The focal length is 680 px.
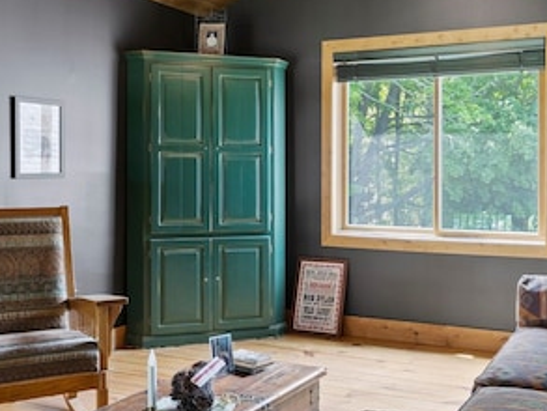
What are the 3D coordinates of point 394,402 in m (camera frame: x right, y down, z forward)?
(0.69, 1.11, 3.85)

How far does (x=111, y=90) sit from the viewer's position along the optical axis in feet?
17.2

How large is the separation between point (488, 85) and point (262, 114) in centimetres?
175

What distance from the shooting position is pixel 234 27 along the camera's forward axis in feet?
19.3

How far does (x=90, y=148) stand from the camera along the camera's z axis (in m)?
5.10

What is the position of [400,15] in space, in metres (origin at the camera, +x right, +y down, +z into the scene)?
(0.99, -1.47, 5.18)

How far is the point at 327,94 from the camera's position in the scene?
5503mm

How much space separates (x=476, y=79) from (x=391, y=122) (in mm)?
757

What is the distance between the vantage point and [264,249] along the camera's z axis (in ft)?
17.8

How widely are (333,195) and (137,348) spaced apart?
191 centimetres

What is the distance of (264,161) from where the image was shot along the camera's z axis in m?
5.40

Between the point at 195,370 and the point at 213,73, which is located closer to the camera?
the point at 195,370

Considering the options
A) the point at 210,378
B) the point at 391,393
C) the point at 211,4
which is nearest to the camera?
the point at 210,378

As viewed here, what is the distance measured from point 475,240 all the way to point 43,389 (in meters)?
3.15

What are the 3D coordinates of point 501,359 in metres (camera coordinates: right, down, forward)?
(1.02, 0.69, 3.01)

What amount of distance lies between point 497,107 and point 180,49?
272cm

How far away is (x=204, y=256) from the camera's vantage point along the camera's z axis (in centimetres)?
530

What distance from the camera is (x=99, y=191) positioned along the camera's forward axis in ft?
17.1

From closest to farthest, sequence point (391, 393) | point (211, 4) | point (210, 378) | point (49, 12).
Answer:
point (210, 378), point (391, 393), point (49, 12), point (211, 4)

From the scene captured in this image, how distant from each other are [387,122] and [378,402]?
7.82 feet

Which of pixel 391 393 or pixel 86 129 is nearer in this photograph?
pixel 391 393

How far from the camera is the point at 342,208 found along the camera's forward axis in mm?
5593

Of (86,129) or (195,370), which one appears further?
(86,129)
